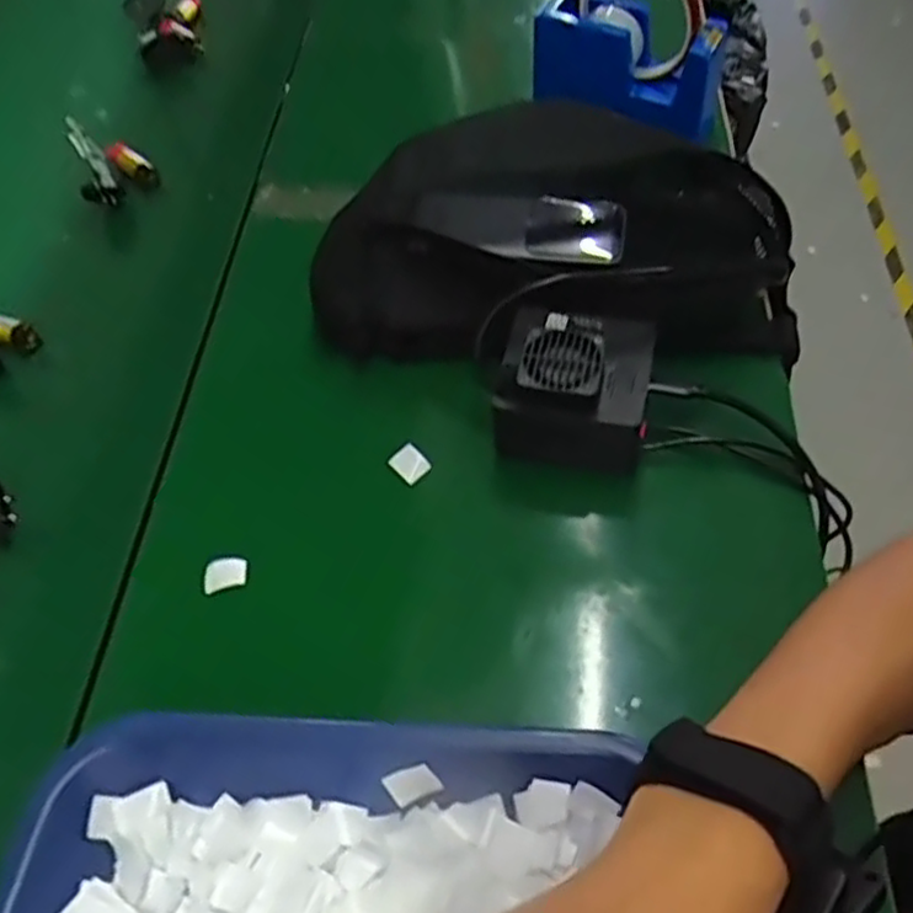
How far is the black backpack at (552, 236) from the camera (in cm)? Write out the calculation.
Edge pixels: (315, 248), (794, 264)
Physical size ≈ 28.4 cm
Size in pixels = √((794 - 315)² + (264 - 248)²) = 479 px
Focal length ≈ 810 px
Distance from the camera = focal length × physical size / size in pixels = 810 × 28.4 / 479 = 48.0 cm
